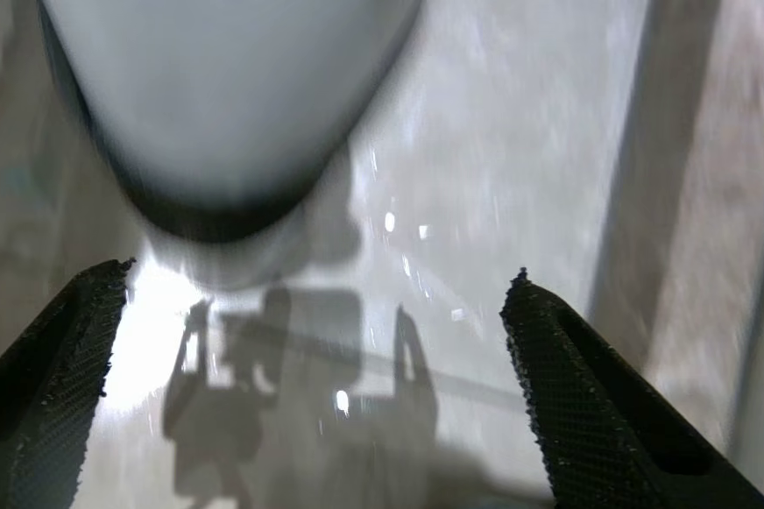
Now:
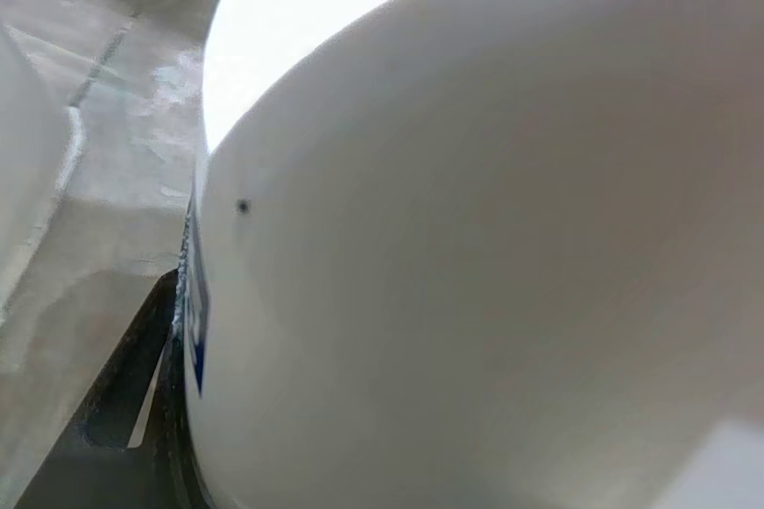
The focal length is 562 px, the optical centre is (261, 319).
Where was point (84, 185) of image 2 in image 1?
out of view
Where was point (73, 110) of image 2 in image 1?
out of view
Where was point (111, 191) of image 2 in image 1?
out of view
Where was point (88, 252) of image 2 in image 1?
out of view
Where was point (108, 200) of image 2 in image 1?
out of view
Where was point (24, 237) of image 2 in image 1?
out of view
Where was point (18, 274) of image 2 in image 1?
out of view
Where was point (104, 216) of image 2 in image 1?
out of view
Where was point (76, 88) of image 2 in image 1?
out of view
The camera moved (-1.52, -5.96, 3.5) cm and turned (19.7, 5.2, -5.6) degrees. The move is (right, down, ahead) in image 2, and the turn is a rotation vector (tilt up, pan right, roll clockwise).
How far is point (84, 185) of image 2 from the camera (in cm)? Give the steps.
Same point in image 1: out of view, so can't triangulate
Estimated depth ≈ 26.0 cm
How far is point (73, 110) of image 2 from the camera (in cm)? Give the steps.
Same point in image 1: out of view, so can't triangulate
Estimated depth ≈ 27.8 cm
